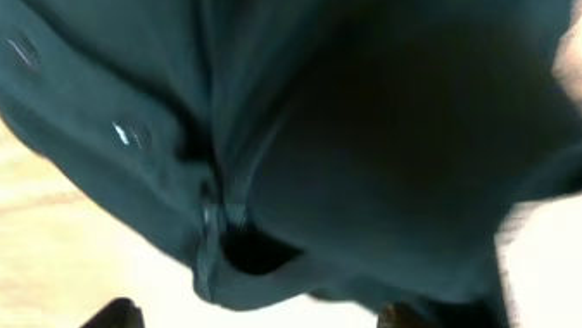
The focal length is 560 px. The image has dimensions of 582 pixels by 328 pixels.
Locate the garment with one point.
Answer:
(280, 44)

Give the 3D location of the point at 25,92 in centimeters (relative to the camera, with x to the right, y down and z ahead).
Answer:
(-11.3, -3.0, 22.9)

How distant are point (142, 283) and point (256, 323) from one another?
6.2cm

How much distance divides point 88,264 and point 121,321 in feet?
0.71

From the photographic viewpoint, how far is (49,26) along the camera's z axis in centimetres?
21.1

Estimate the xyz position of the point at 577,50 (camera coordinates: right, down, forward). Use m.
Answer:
(0.107, -0.042, 0.212)

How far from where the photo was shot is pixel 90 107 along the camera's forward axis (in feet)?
0.73

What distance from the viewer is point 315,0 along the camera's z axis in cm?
18.5

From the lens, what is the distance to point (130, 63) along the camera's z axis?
20.8 centimetres

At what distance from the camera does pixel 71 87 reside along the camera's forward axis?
0.22 m

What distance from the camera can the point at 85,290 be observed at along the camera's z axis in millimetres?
294

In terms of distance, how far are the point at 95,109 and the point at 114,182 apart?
0.116 ft

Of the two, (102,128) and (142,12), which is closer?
(142,12)

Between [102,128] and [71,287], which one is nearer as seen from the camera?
[102,128]

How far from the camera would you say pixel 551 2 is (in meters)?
0.20

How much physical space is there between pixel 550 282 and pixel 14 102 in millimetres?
251

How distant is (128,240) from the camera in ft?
0.90

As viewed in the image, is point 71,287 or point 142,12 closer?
point 142,12
